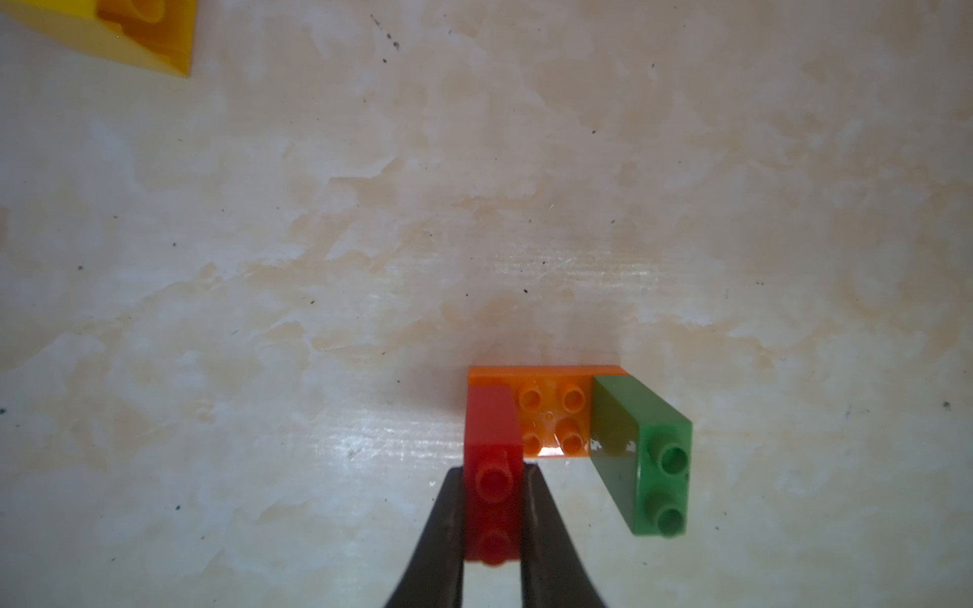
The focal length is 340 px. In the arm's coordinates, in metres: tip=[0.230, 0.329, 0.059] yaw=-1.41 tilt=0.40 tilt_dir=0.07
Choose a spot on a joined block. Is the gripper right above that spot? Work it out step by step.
Joined block: at (491, 438)
Going straight down, the gripper lands at: (486, 415)
Offset right in the picture ≈ -0.001 m
Offset up in the picture ≈ 0.019 m, ignoring height (the point only appears below the landing spot because of the viewpoint)
Picture right, in the arm's axes = (cos(yaw), sin(yaw)) = (cos(-1.41), sin(-1.41)) = (0.160, -0.987)
Picture up, in the arm's axes = (-sin(yaw), cos(yaw)) = (0.987, 0.160)
Move = offset right * picture right + offset up * picture up = -0.001 * (0.160, -0.987) + 0.019 * (0.987, 0.160) = (0.019, 0.004) m
New position = tip + move = (0.230, 0.329) + (0.019, 0.004) = (0.249, 0.333) m
Length of the move = sqrt(0.019^2 + 0.004^2) = 0.019 m
Lined up (within 0.02 m)? 0.019 < 0.02, so yes
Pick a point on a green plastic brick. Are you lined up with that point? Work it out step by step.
Green plastic brick: at (640, 429)
Going straight down, the gripper lands at: (486, 415)
Offset right in the picture ≈ 0.041 m
Offset up in the picture ≈ 0.016 m, ignoring height (the point only appears below the landing spot because of the viewpoint)
Picture right, in the arm's axes = (cos(yaw), sin(yaw)) = (cos(-1.41), sin(-1.41)) = (0.160, -0.987)
Picture up, in the arm's axes = (-sin(yaw), cos(yaw)) = (0.987, 0.160)
Move = offset right * picture right + offset up * picture up = 0.041 * (0.160, -0.987) + 0.016 * (0.987, 0.160) = (0.022, -0.038) m
New position = tip + move = (0.230, 0.329) + (0.022, -0.038) = (0.252, 0.291) m
Length of the move = sqrt(0.022^2 + (-0.038)^2) = 0.044 m
Lined up (within 0.02 m)? 0.044 >= 0.02, so no
